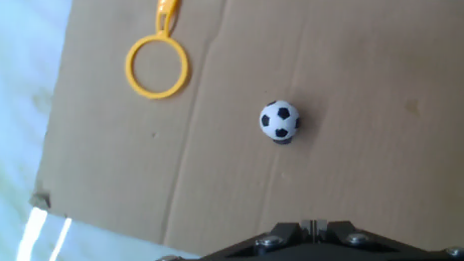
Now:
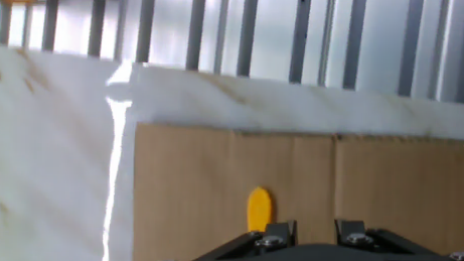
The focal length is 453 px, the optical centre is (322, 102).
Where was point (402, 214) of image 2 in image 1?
[271, 15]
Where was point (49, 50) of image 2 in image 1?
out of view
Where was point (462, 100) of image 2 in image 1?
out of view
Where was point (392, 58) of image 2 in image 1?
out of view
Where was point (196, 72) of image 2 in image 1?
out of view
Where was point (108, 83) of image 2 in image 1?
out of view
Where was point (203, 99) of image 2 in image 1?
out of view
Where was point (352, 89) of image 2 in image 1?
out of view
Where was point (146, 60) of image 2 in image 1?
out of view
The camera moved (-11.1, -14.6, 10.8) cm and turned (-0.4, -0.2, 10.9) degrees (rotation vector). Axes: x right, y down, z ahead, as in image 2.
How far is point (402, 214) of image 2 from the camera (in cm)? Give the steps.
Same point in image 1: (271, 15)
Lens distortion: small
With the camera's turn undone = (271, 15) rotated by (0.4, 0.2, -10.9) degrees = (257, 23)
Shift in y = 23 - 214 = -191 px
Pixels from centre = 23 - 102 = -79 px
Depth = (focal length · move down - pixels from centre · move ahead) / shift = (453 · (-14.6) - (-79) · 10.8) / (-191) = (-6613.8 - (-853.2)) / (-191) = -5760.6 / (-191) = 30.2 cm
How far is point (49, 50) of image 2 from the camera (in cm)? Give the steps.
Same point in image 1: out of view, so can't triangulate
Depth by eye ≈ 34.3 cm
